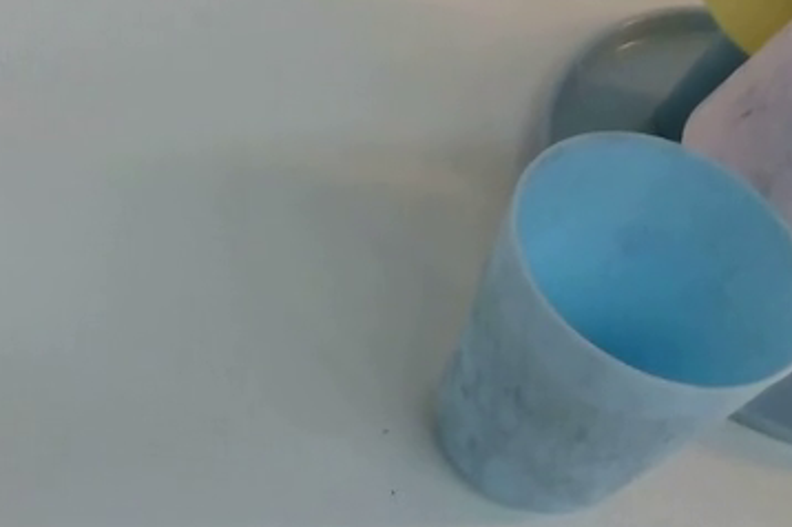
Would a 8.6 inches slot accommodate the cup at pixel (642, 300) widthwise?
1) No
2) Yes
2
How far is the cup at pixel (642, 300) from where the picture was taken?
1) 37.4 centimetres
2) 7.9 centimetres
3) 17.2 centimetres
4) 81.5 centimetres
1
